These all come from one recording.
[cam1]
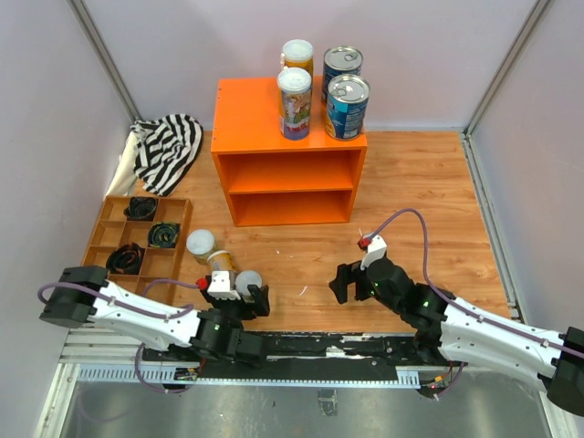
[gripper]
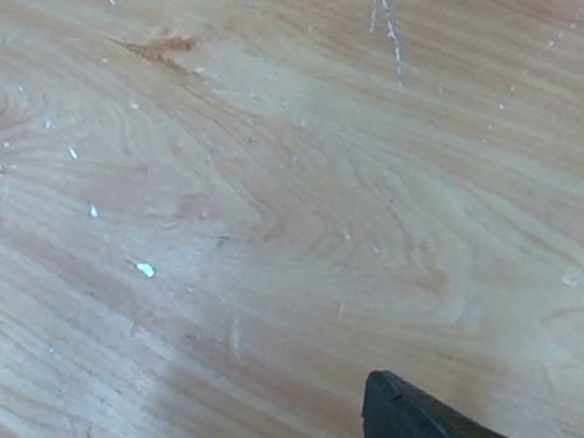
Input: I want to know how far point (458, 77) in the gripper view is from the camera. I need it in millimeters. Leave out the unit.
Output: 219
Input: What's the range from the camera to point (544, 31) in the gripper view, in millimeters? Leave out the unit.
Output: 219
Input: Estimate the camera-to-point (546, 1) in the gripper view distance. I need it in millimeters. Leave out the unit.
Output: 221
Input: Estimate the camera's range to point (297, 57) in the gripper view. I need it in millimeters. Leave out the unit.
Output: 227
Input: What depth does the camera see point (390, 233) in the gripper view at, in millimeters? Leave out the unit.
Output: 213
